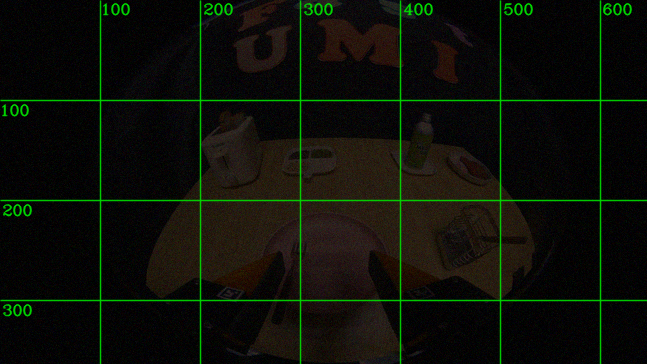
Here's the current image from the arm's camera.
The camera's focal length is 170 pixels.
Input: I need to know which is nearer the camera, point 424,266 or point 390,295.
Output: point 390,295
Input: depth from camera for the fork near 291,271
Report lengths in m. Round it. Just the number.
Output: 0.23
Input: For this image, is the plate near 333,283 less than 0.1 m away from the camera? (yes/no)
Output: no
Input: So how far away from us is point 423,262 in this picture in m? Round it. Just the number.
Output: 0.24
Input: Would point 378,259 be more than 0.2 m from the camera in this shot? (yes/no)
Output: no
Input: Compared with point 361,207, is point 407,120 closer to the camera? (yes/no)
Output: no
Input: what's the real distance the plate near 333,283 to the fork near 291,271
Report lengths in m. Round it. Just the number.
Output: 0.07
